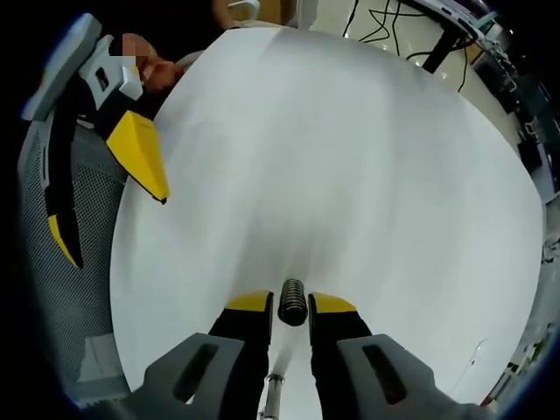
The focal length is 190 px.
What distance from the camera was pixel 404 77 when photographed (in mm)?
177

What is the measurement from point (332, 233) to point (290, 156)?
0.075 m

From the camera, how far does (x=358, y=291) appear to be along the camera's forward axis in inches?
5.45

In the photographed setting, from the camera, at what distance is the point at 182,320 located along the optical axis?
135 mm

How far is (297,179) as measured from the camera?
15.4cm

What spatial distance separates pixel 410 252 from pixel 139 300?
11.14 inches

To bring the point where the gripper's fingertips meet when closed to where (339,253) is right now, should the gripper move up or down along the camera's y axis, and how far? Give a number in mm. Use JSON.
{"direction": "up", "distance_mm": 29}

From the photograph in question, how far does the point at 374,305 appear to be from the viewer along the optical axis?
13.6 centimetres

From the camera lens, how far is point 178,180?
0.513 ft

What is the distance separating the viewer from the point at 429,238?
14.3 centimetres

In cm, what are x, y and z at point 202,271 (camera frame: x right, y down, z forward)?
(-7.3, 5.0, 14.3)

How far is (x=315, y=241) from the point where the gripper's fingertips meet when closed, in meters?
0.048

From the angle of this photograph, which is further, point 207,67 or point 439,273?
point 207,67

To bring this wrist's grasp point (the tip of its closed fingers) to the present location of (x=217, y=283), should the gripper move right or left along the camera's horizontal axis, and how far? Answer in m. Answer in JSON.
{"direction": "left", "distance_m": 0.063}

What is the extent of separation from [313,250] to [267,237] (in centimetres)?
3.9

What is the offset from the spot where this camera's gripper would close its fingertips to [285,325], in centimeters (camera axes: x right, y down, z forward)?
(-0.5, 3.3, 1.0)

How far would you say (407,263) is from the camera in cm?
14.1

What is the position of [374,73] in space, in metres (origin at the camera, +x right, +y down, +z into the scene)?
(0.120, -0.191, 0.176)

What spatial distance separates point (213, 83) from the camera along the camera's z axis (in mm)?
176

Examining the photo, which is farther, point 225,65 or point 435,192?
point 225,65

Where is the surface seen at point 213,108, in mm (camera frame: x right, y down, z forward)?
(-80, -116, 169)

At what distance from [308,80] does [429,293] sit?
26.6 cm

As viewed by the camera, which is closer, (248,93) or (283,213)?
(283,213)

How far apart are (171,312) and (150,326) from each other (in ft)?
0.147

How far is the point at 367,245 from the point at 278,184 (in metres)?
0.092
